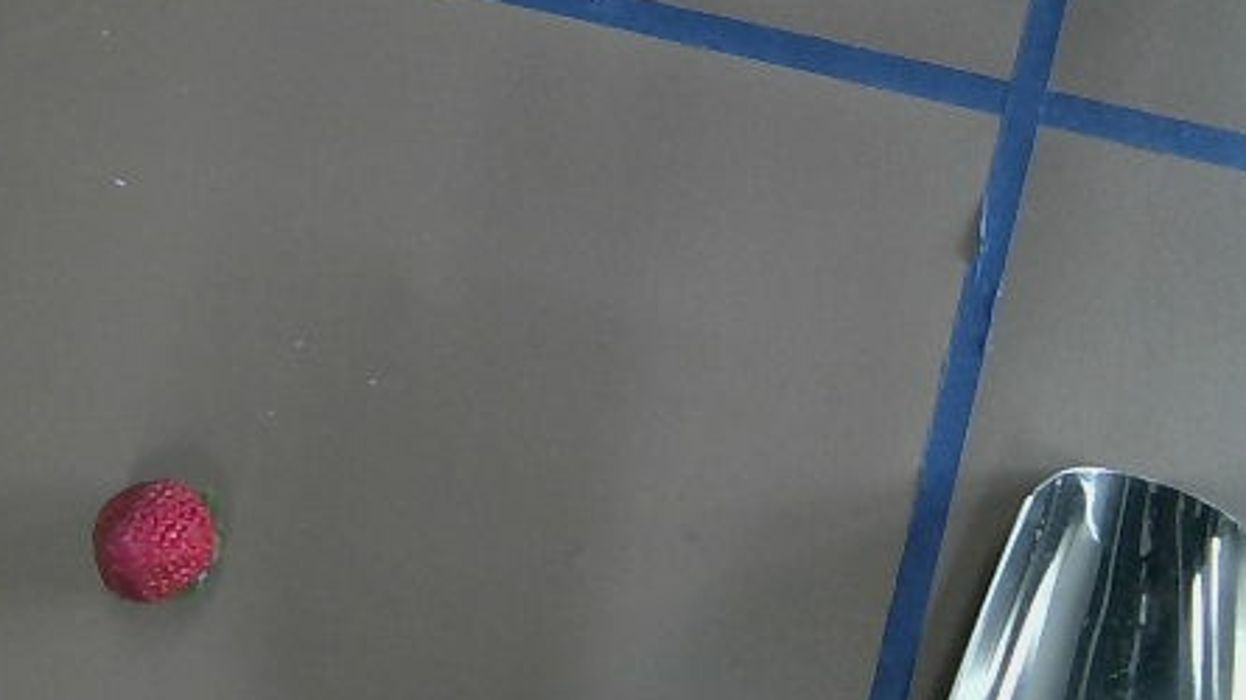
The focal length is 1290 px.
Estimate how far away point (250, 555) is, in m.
0.357
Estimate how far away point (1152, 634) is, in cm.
33.7
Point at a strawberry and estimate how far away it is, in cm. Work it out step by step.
Pixel: (152, 530)
Edge pixels: (147, 482), (164, 598)
Apparent size = √((164 − 147)² + (598 − 482)²) = 117 px
Actual size ≈ 3.1 cm
Depth = focal length × actual size / apparent size = 1290 × 3.1 / 117 = 34.2 cm
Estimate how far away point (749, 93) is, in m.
0.361
